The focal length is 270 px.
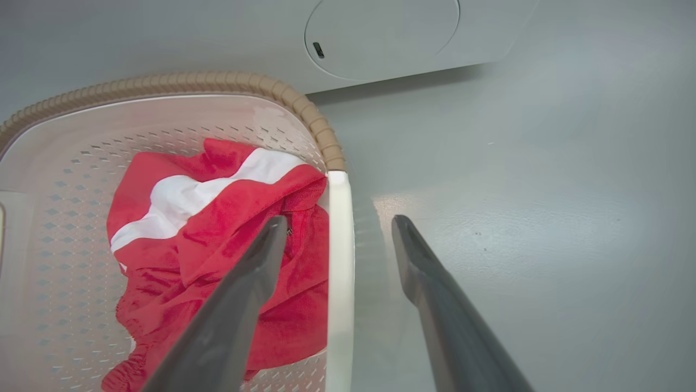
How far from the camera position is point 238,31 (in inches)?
7.20

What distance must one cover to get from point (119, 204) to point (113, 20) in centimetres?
12.8

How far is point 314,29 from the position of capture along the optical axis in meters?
0.185

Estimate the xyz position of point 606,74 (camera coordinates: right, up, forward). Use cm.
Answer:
(23.1, 12.8, 23.0)

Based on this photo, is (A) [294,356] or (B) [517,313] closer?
(A) [294,356]

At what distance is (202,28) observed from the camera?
178 mm

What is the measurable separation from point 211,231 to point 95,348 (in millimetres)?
162

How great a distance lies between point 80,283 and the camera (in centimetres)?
22.3

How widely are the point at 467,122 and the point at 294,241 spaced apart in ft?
0.657

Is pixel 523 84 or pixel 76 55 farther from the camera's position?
pixel 523 84

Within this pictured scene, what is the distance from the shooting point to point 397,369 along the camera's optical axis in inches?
9.52

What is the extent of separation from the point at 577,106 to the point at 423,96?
0.136 meters

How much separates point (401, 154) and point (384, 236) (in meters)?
0.083

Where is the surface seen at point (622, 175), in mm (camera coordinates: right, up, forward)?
(231, 35, 218)

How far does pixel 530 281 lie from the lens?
0.226m

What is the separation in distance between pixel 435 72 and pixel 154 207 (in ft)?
0.921

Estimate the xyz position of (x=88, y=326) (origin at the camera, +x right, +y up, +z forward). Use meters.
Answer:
(-0.221, -0.093, 0.218)

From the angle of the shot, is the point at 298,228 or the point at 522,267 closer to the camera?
the point at 298,228

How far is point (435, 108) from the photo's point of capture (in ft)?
0.874

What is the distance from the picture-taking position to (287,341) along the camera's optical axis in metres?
0.185

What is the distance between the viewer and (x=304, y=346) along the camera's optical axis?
18.7 centimetres
